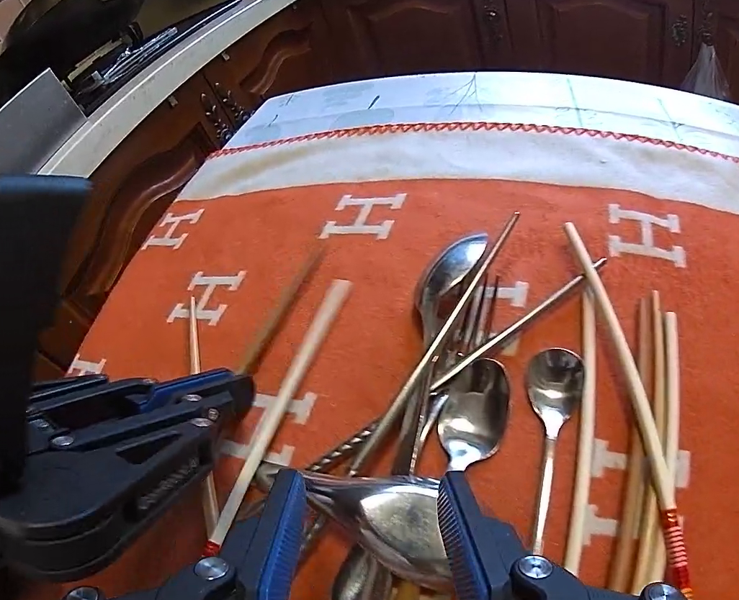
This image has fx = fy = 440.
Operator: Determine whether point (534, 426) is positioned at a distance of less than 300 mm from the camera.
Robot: Yes
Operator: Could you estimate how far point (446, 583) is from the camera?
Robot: Approximately 140 mm
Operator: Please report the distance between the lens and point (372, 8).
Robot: Approximately 843 mm
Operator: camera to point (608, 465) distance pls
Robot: Approximately 162 mm
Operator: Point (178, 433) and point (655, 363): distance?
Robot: Approximately 210 mm
